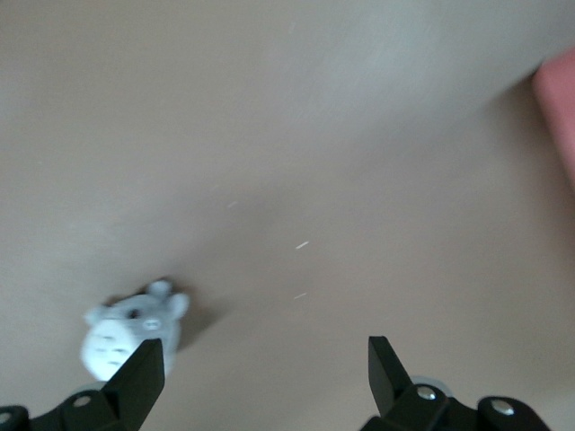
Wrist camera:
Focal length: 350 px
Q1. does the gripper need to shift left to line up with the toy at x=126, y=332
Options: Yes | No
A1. Yes

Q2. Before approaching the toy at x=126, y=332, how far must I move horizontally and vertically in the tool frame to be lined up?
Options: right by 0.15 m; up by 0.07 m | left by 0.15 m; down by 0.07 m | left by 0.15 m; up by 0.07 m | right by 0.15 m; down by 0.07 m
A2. left by 0.15 m; down by 0.07 m

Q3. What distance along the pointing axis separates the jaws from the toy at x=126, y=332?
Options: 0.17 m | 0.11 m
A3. 0.17 m

